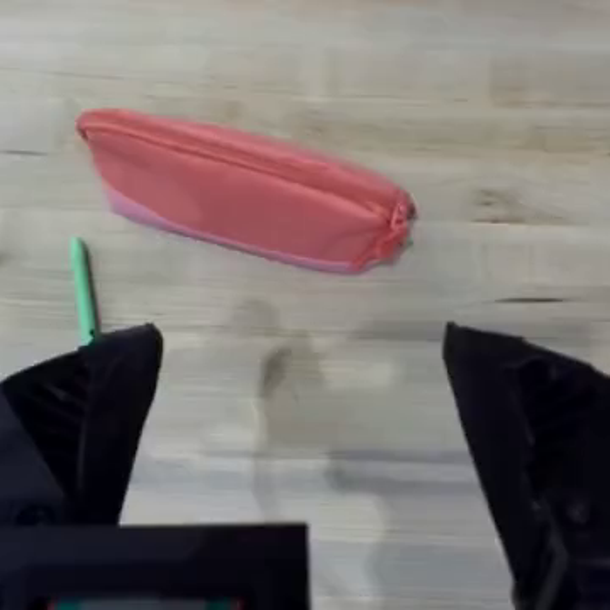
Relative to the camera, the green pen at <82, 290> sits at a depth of 46 cm.
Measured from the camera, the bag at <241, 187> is 39 cm away.
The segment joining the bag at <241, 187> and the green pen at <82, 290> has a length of 16 cm.
